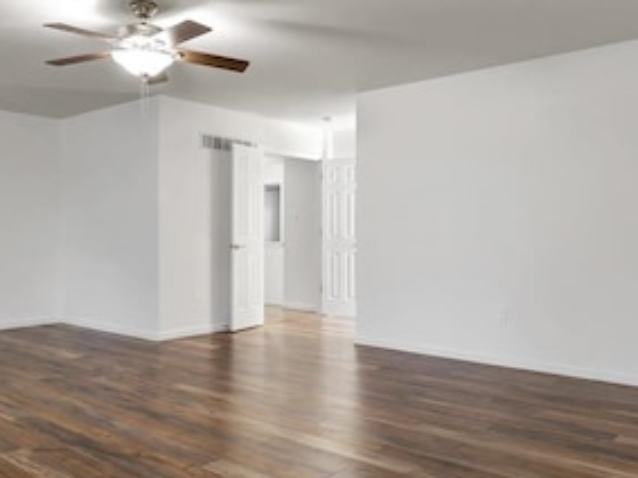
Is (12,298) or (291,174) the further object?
(291,174)

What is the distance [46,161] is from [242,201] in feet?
8.68

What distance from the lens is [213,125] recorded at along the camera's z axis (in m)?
6.73

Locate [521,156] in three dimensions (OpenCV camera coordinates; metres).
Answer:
(1.67, -0.70, 5.17)

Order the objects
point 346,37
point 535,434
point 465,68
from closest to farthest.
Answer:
point 535,434 < point 346,37 < point 465,68

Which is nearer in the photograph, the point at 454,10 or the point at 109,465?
the point at 109,465

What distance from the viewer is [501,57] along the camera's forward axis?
5.01 meters

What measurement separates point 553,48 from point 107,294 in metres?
5.21

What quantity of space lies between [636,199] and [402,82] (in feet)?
7.37

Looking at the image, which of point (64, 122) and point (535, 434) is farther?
point (64, 122)

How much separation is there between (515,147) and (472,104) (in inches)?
22.1

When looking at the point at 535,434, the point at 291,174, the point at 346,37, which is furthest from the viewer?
the point at 291,174

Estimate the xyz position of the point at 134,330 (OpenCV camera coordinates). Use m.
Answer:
(-2.09, 1.01, 6.44)

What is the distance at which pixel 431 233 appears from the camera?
5.65m

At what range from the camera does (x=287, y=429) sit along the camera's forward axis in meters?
3.46

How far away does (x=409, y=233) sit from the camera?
5781mm

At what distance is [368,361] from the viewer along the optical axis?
533cm

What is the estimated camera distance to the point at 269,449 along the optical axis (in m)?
3.13

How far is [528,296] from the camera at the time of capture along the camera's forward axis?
16.8ft

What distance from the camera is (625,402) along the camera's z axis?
4.22m

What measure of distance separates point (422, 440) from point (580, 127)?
293 cm

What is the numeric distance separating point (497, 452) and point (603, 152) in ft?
8.84

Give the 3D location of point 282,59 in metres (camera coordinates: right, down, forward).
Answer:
(-0.32, -1.48, 4.86)
